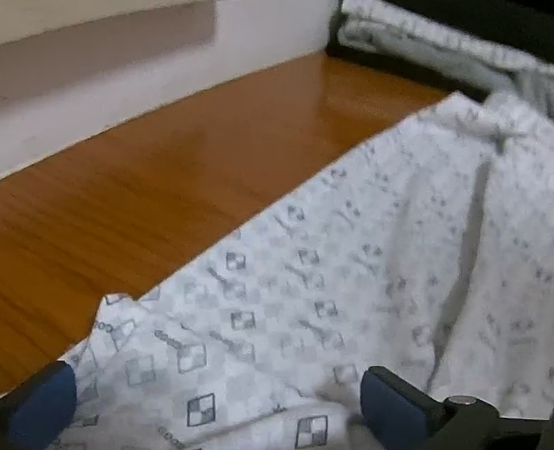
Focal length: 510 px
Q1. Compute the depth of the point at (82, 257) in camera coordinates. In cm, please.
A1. About 21.7 centimetres from the camera.

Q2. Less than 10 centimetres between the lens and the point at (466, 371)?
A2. No.

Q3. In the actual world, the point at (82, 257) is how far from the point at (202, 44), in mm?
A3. That's roughly 245 millimetres.

